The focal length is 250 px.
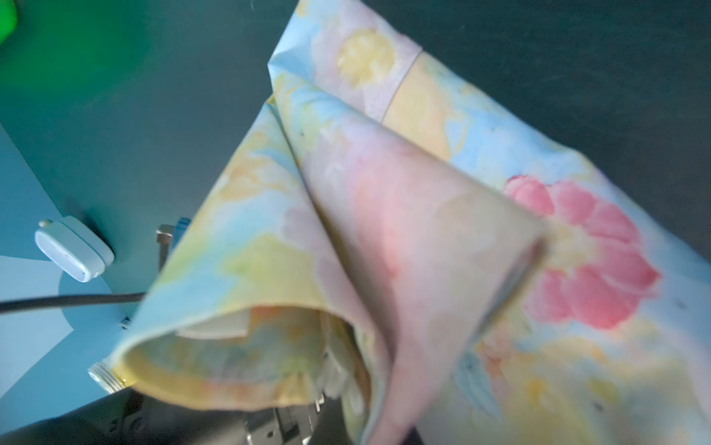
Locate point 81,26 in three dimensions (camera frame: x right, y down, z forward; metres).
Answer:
(-0.236, -0.149, 0.214)

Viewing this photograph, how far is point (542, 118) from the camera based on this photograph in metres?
0.11

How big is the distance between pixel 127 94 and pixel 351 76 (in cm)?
23.7

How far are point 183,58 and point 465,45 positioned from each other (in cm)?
19.1

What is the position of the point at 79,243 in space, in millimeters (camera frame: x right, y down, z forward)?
(-411, 42, 371)

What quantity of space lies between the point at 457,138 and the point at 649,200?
82mm

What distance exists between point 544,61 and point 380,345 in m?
0.12

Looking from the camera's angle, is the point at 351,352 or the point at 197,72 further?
the point at 197,72

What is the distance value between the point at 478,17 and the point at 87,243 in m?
0.55

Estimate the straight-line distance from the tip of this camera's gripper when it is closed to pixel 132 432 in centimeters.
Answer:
10.9

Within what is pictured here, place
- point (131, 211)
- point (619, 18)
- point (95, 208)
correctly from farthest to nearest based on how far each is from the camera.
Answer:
point (95, 208), point (131, 211), point (619, 18)

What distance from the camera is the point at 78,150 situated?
1.009ft

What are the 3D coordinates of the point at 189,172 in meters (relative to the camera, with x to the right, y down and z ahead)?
(-0.153, -0.036, 0.231)

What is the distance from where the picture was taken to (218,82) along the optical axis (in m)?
0.18

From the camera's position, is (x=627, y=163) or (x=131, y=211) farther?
(x=131, y=211)

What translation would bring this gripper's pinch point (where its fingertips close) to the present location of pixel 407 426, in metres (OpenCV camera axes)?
(0.013, -0.001, -0.033)

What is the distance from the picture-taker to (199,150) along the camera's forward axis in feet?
0.70

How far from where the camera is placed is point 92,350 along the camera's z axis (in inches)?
20.77

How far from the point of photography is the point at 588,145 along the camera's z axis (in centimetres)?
10.6

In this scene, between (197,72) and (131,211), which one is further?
(131,211)

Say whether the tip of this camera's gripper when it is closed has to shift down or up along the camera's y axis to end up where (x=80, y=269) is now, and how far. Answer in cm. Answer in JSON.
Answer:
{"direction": "down", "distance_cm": 2.8}

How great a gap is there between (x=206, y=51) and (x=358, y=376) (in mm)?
204

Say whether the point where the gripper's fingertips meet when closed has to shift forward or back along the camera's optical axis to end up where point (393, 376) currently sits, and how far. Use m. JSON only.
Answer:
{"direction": "back", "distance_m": 0.022}

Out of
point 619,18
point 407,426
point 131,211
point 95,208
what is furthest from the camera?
point 95,208

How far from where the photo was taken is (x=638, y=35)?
91mm

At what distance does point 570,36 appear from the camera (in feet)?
0.32

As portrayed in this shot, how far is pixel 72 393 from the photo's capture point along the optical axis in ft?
1.65
